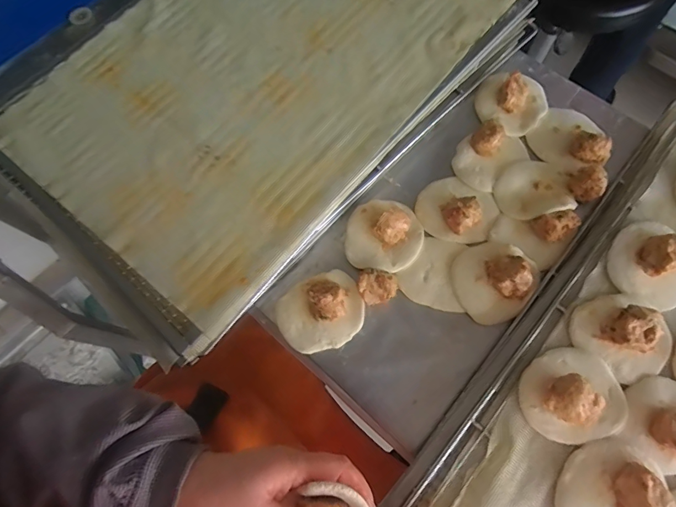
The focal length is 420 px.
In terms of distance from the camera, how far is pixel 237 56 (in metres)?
0.51

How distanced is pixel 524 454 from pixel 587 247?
0.23m

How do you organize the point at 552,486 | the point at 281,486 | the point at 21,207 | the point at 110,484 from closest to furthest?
the point at 110,484 < the point at 281,486 < the point at 552,486 < the point at 21,207

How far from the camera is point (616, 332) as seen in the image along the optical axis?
1.323ft

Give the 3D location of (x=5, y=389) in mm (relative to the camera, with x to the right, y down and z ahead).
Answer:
(-246, 100, 310)

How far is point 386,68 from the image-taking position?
0.49 metres

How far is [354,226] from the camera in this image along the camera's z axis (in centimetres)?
49.2

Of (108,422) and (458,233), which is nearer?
(108,422)

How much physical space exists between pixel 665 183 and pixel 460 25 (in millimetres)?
296

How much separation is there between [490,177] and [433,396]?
265 mm

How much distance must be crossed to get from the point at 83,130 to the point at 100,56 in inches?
4.25

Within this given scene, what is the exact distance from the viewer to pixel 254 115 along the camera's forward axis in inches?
19.05

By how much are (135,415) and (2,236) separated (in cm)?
113.8

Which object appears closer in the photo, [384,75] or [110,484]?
[110,484]

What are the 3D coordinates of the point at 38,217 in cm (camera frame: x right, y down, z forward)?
(-81.7, -9.9, 114.4)

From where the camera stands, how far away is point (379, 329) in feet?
1.51

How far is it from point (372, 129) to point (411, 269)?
0.16 meters

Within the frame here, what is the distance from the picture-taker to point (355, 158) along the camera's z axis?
464 mm

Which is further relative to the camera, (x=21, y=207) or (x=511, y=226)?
(x=21, y=207)

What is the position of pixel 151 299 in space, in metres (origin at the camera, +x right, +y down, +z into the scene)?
(-0.194, 0.048, 0.437)

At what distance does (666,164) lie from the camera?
1.544 ft

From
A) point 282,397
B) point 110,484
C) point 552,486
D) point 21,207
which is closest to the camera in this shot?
point 110,484

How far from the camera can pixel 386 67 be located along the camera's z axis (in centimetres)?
49.6
